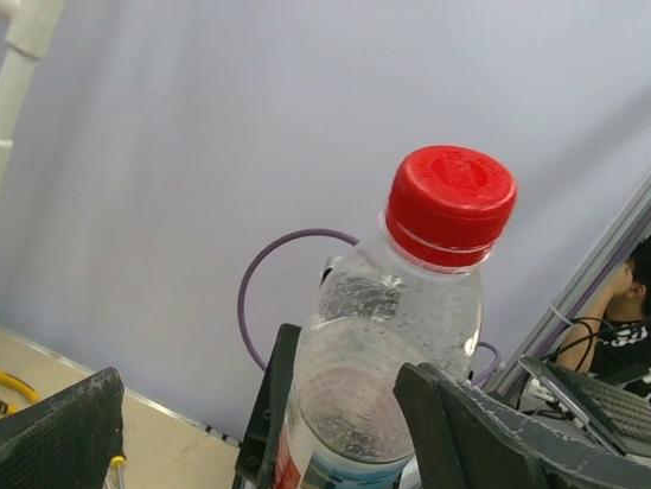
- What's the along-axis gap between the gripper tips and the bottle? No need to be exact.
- 2 centimetres
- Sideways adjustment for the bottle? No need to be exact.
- 4 centimetres to the right
